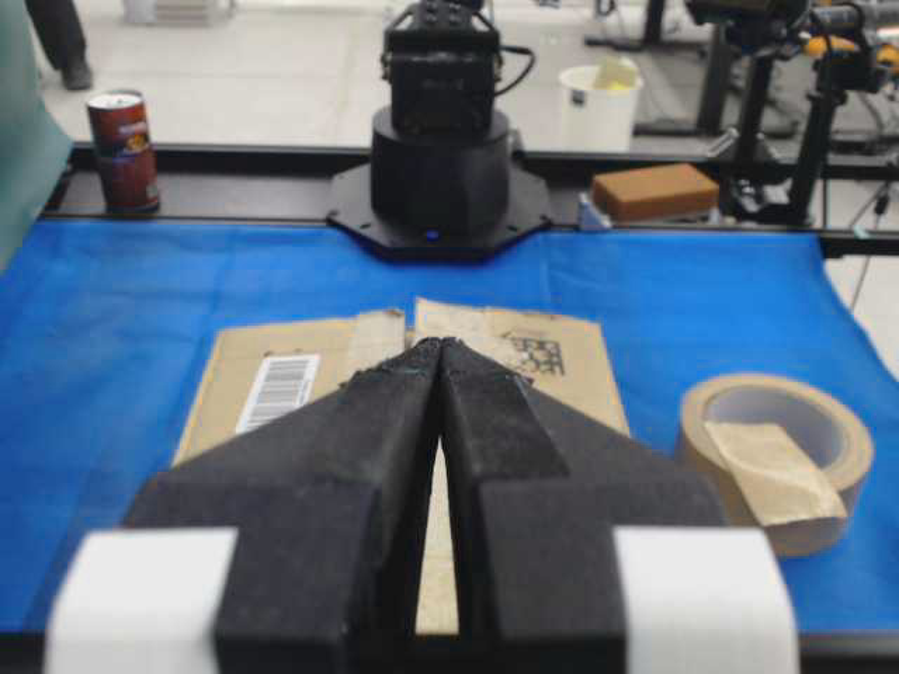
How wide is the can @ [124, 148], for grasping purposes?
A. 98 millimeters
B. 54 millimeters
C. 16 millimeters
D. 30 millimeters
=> B.
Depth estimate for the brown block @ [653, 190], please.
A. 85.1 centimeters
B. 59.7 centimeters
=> A.
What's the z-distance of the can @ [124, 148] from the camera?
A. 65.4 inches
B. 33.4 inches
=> B.
